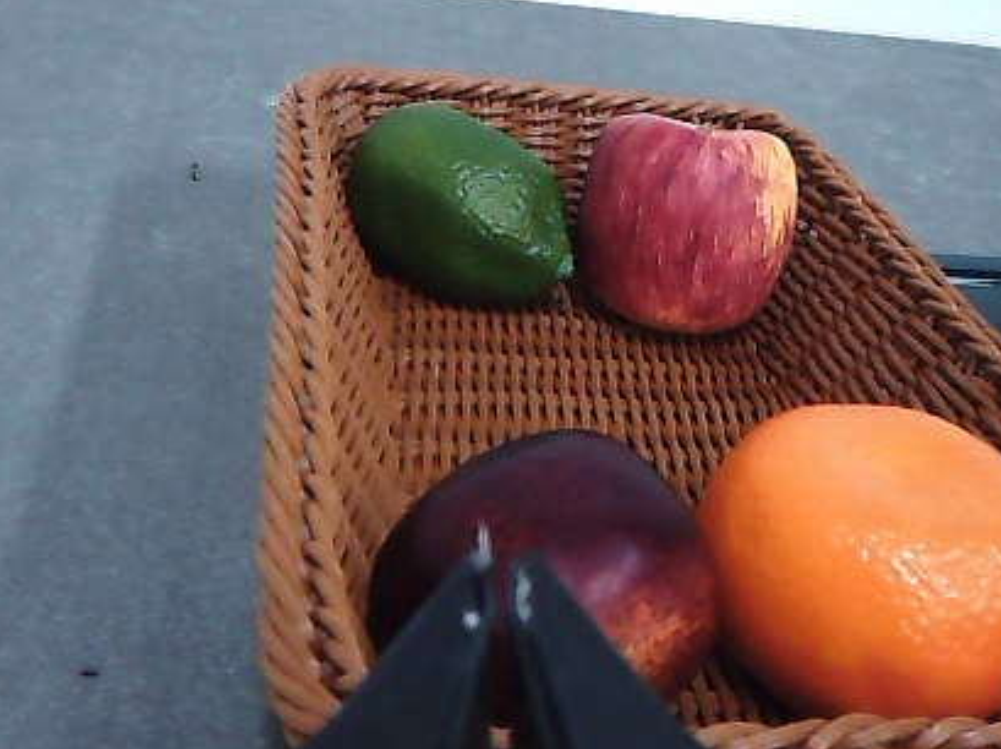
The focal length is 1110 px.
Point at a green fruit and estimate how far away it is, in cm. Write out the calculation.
Pixel: (456, 206)
Opposite edges: (357, 151), (568, 270)
Size in the image = √((568 - 357)² + (270 - 151)²) = 242 px
Real size ≈ 8.0 cm
Distance = focal length · real size / size in the image = 1110 · 8.0 / 242 = 36.7 cm
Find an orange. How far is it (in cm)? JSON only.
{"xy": [889, 556], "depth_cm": 21.7}
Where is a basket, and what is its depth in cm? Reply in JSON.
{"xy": [395, 383], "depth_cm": 33.2}
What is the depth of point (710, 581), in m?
0.22
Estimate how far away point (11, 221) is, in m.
0.40
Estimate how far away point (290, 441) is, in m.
0.22
